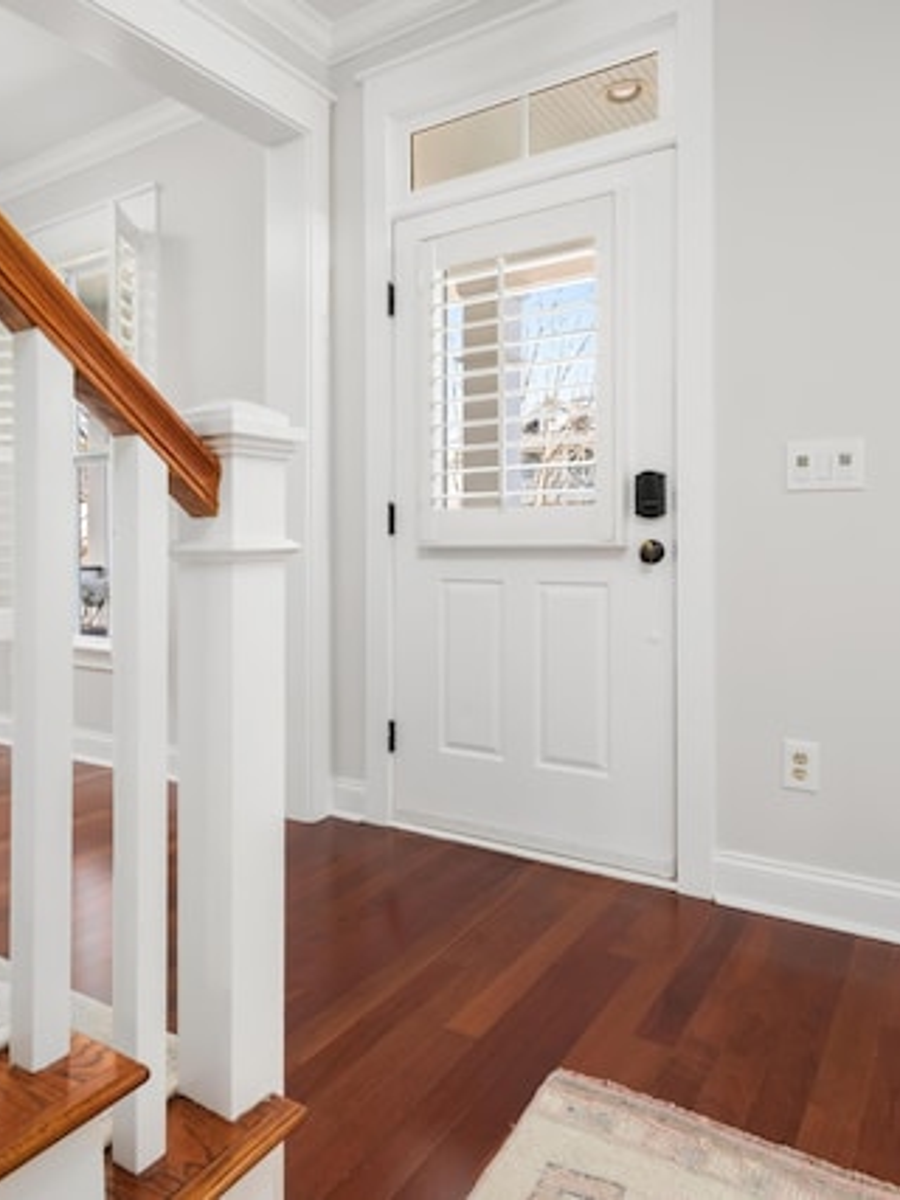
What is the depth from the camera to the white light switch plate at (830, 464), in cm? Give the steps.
Edges: (785, 465), (864, 464)
Physical size parallel to the image plane ≈ 19.4 cm
Size in the image = √((864 - 785)² + (465 - 464)²) = 79 px
Focal length ≈ 870 px
Distance from the camera = focal length · physical size / size in the image = 870 · 19.4 / 79 = 213.6 cm
